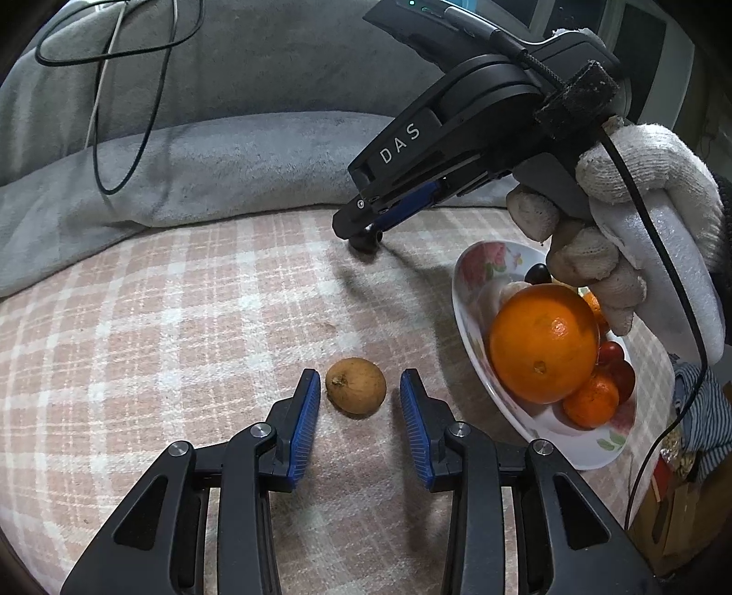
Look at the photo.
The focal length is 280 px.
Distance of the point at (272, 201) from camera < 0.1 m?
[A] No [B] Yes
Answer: A
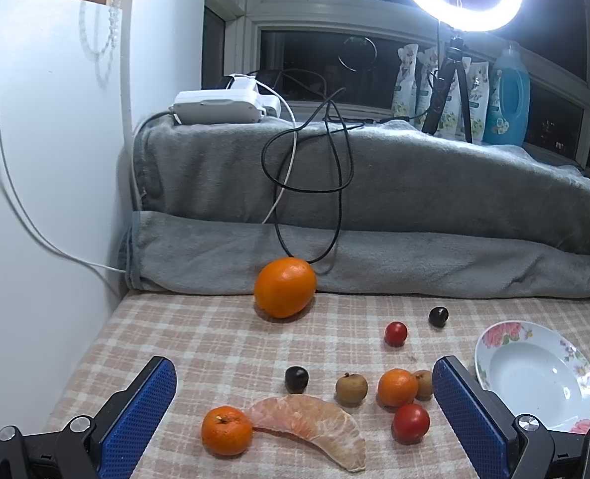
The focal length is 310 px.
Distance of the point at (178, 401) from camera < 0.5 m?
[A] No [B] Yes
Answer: B
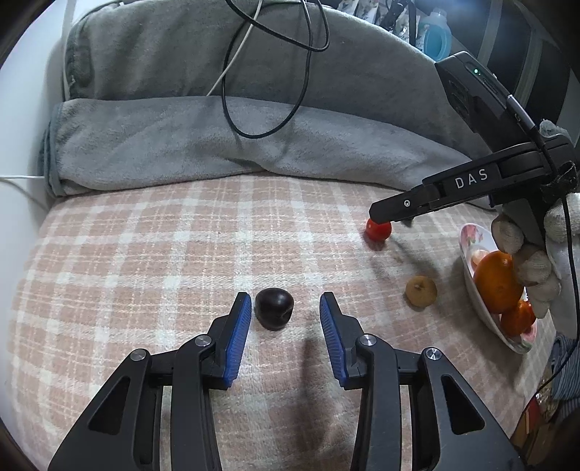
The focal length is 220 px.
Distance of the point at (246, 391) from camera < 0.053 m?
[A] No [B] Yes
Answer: A
